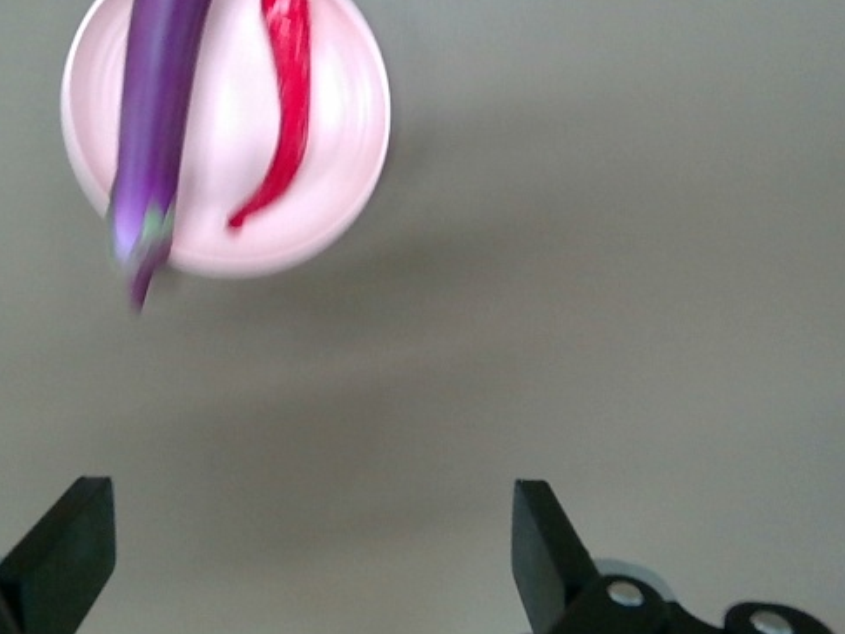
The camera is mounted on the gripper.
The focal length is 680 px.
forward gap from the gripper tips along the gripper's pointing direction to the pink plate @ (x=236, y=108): 27.0 centimetres
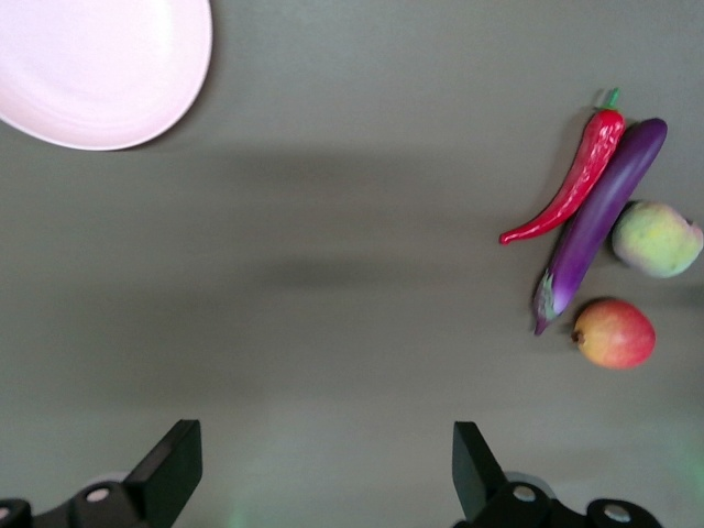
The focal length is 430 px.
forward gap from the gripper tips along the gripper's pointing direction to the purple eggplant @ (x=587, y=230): 26.7 centimetres
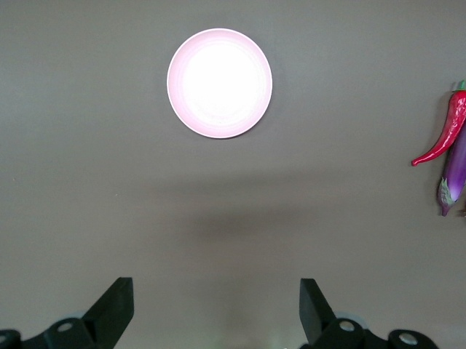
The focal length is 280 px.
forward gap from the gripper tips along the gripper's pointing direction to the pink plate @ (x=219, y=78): 39.2 centimetres
